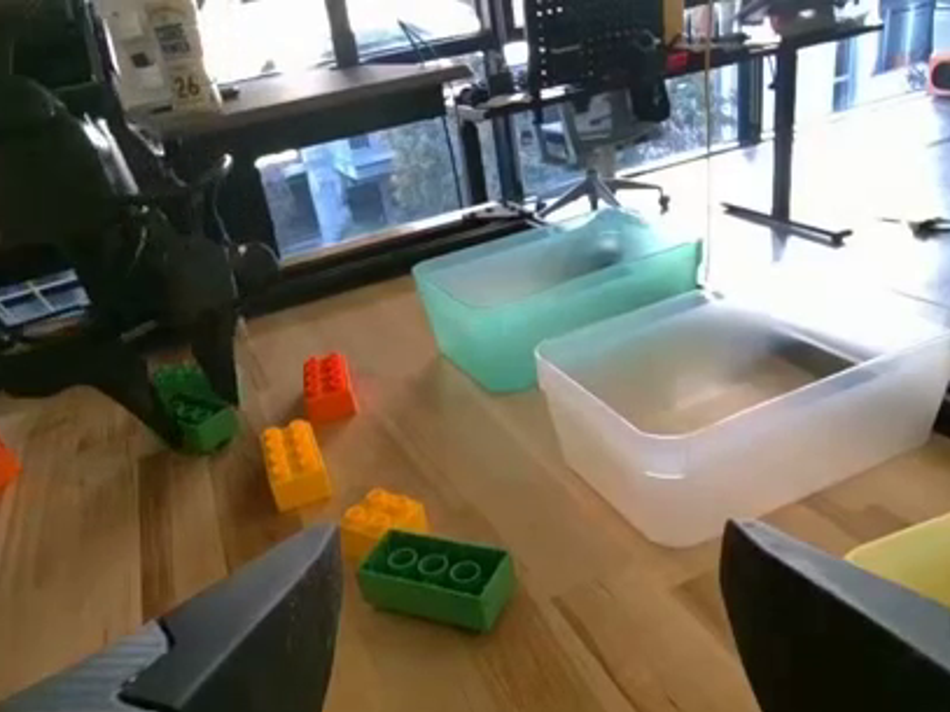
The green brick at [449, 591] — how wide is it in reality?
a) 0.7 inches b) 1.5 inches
b
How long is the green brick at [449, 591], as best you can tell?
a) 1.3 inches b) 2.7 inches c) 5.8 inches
b
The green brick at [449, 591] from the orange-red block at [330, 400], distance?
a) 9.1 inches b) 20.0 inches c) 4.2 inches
a
